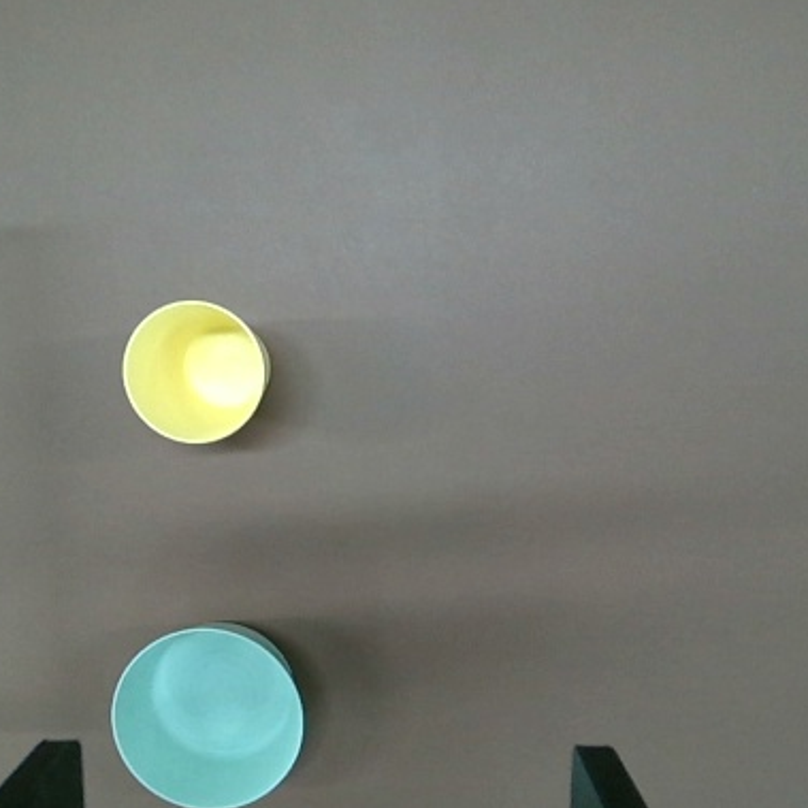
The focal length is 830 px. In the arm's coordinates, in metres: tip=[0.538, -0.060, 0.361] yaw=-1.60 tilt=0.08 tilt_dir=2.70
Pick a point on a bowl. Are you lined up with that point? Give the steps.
Bowl: at (209, 719)
Where the gripper would land: (385, 453)
Offset right in the picture ~ -0.117 m
Offset up in the picture ~ -0.170 m
Picture right, in the arm's axes = (cos(yaw), sin(yaw)) = (cos(-1.60), sin(-1.60)) = (-0.029, -1.000)
Picture up, in the arm's axes = (-sin(yaw), cos(yaw)) = (1.000, -0.029)
Move = offset right * picture right + offset up * picture up = -0.117 * (-0.029, -1.000) + (-0.170) * (1.000, -0.029) = (-0.167, 0.122) m
New position = tip + move = (0.538, -0.060) + (-0.167, 0.122) = (0.371, 0.062) m
Distance to move = sqrt((-0.167)**2 + 0.122**2) = 0.207 m
Lined up (within 0.02 m)? 0.207 >= 0.02, so no
